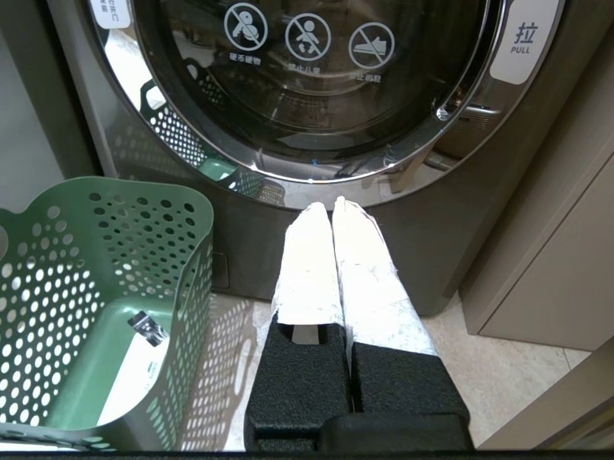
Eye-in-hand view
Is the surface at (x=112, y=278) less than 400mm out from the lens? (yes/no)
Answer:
No.
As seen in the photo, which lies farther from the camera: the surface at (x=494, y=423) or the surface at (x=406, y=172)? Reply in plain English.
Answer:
From the camera's viewpoint, the farther of the surface at (x=494, y=423) and the surface at (x=406, y=172) is the surface at (x=494, y=423).
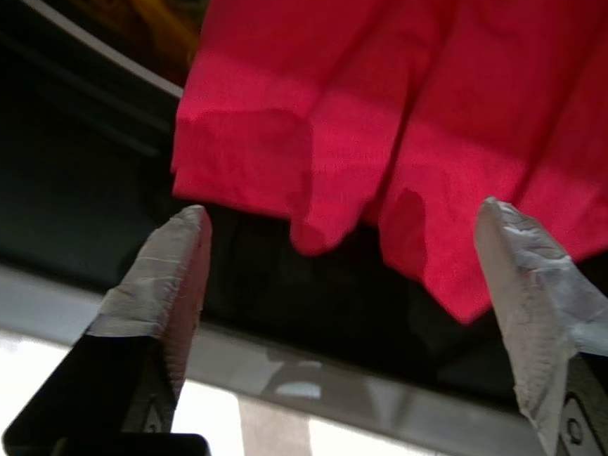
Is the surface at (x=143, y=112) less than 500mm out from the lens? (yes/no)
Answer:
Yes.
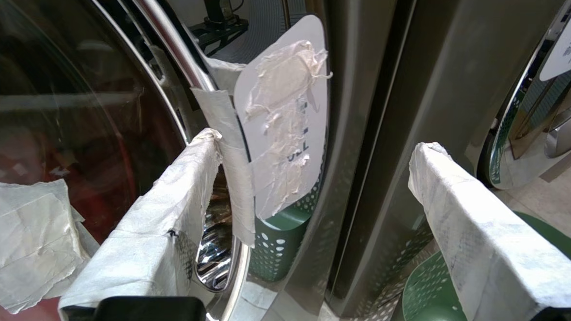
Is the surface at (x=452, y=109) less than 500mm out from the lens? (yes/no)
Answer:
Yes.
